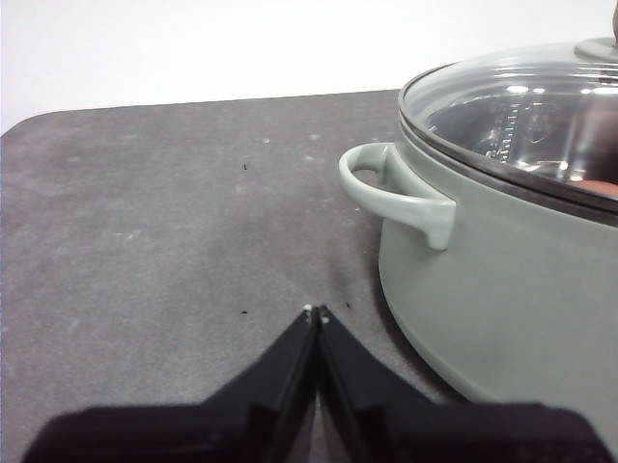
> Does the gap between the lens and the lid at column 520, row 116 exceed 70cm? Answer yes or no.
No
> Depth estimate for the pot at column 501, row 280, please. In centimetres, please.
18.0
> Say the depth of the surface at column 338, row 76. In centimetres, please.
74.5
